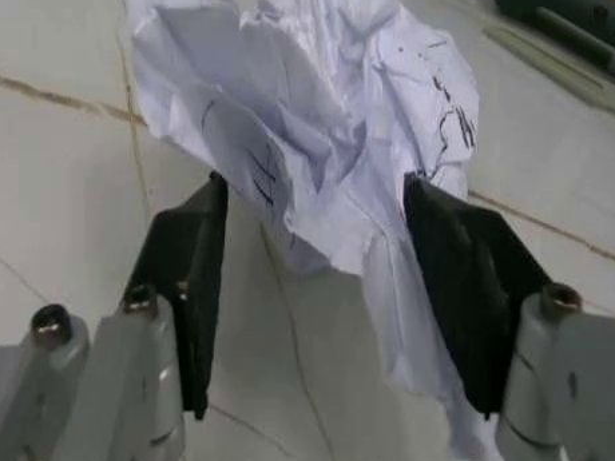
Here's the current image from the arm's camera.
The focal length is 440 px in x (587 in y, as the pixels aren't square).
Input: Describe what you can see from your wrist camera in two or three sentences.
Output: A crumpled white sheet with some dark markings is in front of my gripper, whose two black-tipped fingers reach in from the lower left and lower right. Below it is a pale, tile-like surface with brownish lines running across it. Part of a dark object and a pale strip show in the upper right corner.
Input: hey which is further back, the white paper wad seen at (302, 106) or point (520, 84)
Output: Point (520, 84)
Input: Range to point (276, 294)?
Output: About 5.5 in
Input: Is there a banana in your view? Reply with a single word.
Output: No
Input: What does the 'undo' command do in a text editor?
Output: Reverses the last change
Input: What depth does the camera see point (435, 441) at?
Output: About 5.1 in
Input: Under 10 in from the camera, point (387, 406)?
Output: Yes
